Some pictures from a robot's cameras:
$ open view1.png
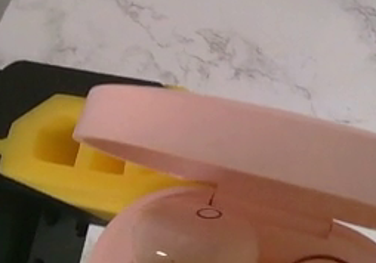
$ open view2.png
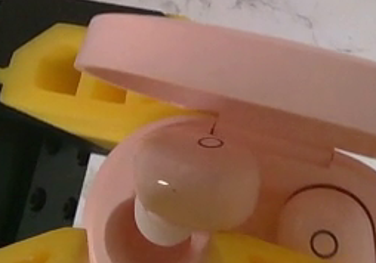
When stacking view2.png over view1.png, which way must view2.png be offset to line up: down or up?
Down
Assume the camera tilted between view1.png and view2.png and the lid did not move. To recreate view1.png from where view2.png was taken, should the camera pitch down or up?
Up
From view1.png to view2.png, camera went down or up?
Down
